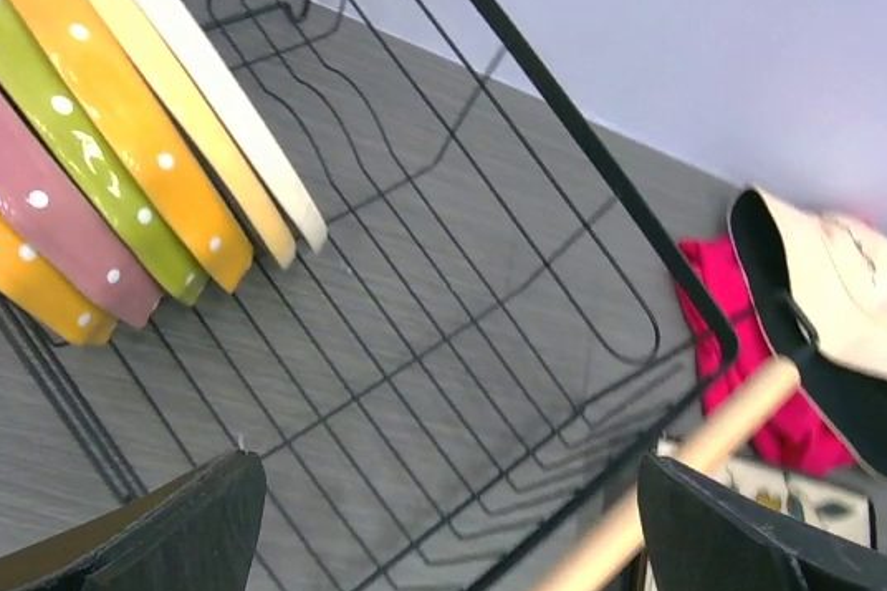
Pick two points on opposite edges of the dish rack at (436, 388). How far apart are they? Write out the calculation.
Physical span ~ 34.9 cm
Edge pixels: (117, 499), (611, 157)
Span in pixels = sqrt((611 - 117)**2 + (499 - 157)**2) = 601 px
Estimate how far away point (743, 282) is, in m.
0.567
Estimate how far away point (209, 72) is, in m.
0.274
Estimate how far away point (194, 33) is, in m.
0.270
